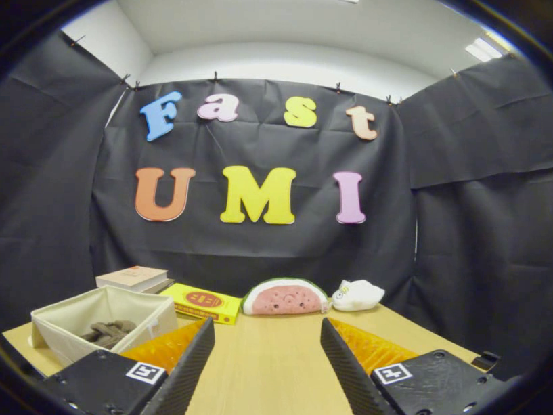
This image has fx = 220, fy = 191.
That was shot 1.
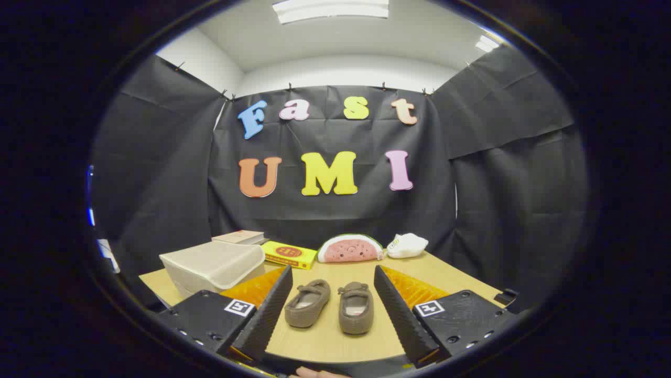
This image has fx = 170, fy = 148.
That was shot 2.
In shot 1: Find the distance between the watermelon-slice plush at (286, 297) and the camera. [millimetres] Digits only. 671
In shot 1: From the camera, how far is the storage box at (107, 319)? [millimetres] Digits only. 330
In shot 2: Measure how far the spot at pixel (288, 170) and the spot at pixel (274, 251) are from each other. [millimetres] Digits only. 650
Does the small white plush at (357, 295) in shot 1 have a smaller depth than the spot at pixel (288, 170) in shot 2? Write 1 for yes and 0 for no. 1
